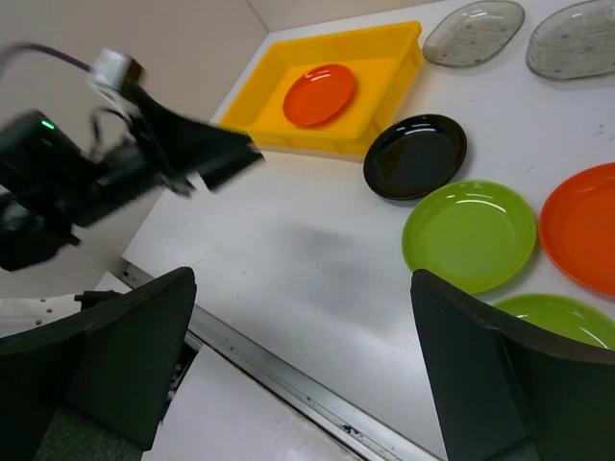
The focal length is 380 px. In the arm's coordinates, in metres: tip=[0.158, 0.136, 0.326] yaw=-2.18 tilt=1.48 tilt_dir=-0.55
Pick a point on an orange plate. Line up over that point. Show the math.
Orange plate: at (578, 215)
Spot straight below the gripper: (473, 398)
Error right in the image ≈ 0.146 m
Error up in the image ≈ 0.169 m
Image right, in the arm's axes = (cos(yaw), sin(yaw)) = (cos(-2.18), sin(-2.18)) = (-0.572, -0.820)
Image up, in the arm's axes = (-sin(yaw), cos(yaw)) = (0.820, -0.572)
Move = error right × image right + error up × image up = 0.146 × (-0.572, -0.820) + 0.169 × (0.820, -0.572) = (0.055, -0.216) m
New position = tip + move = (0.158, 0.136) + (0.055, -0.216) = (0.213, -0.080) m
Length of the move = √(0.055² + (-0.216)²) = 0.223 m
Lined up before moving (within 0.02 m)? 0.223 ≥ 0.02, so no
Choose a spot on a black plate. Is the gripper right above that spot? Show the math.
Black plate: at (413, 158)
Spot straight below the gripper: (473, 398)
Error right in the image ≈ -0.013 m
Error up in the image ≈ 0.323 m
Image right, in the arm's axes = (cos(yaw), sin(yaw)) = (cos(-2.18), sin(-2.18)) = (-0.572, -0.820)
Image up, in the arm's axes = (-sin(yaw), cos(yaw)) = (0.820, -0.572)
Move = error right × image right + error up × image up = -0.013 × (-0.572, -0.820) + 0.323 × (0.820, -0.572) = (0.272, -0.174) m
New position = tip + move = (0.158, 0.136) + (0.272, -0.174) = (0.430, -0.038) m
Length of the move = √(0.272² + (-0.174)²) = 0.323 m
Lined up (within 0.02 m)? 0.323 ≥ 0.02, so no
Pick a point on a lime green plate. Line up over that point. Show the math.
Lime green plate: at (471, 230)
Spot straight below the gripper: (473, 398)
Error right in the image ≈ 0.038 m
Error up in the image ≈ 0.185 m
Image right, in the arm's axes = (cos(yaw), sin(yaw)) = (cos(-2.18), sin(-2.18)) = (-0.572, -0.820)
Image up, in the arm's axes = (-sin(yaw), cos(yaw)) = (0.820, -0.572)
Move = error right × image right + error up × image up = 0.038 × (-0.572, -0.820) + 0.185 × (0.820, -0.572) = (0.130, -0.137) m
New position = tip + move = (0.158, 0.136) + (0.130, -0.137) = (0.288, -0.001) m
Length of the move = √(0.130² + (-0.137)²) = 0.189 m
Lined up before moving (within 0.02 m)? 0.189 ≥ 0.02, so no
